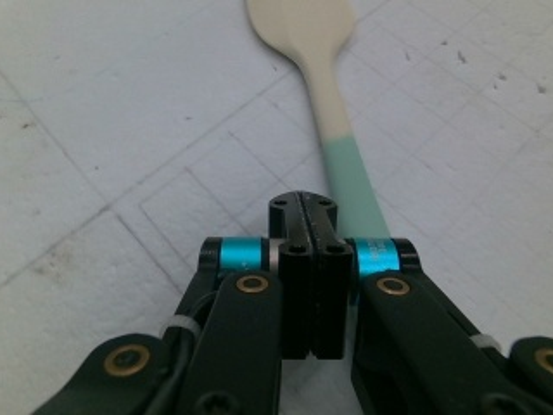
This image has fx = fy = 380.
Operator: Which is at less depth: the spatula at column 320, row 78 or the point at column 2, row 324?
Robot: point at column 2, row 324
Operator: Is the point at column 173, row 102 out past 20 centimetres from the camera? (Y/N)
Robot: N
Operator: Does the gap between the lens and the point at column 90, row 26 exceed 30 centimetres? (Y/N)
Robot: N
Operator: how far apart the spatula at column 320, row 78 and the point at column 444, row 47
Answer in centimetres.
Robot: 5
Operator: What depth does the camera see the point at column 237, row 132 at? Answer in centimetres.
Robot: 13
